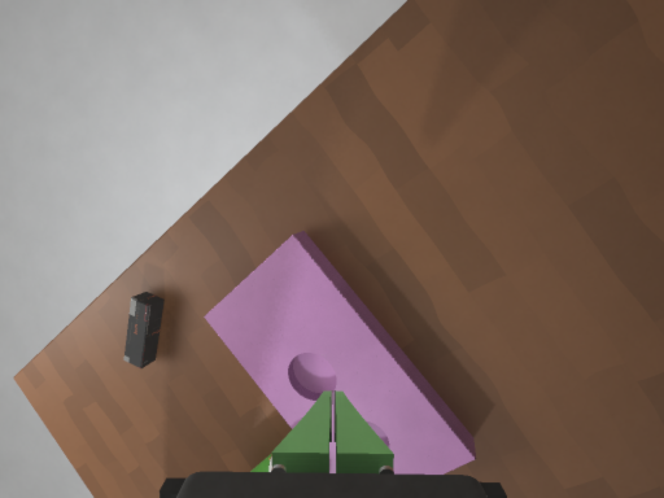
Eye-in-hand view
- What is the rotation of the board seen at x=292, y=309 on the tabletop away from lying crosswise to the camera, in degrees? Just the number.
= 48
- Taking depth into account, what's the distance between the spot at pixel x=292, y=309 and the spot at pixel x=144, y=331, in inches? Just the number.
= 5.4
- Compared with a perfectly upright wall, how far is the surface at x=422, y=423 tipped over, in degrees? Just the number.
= 90
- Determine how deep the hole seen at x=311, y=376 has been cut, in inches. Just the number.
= 0.4
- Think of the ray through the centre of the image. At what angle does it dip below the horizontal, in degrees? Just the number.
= 70
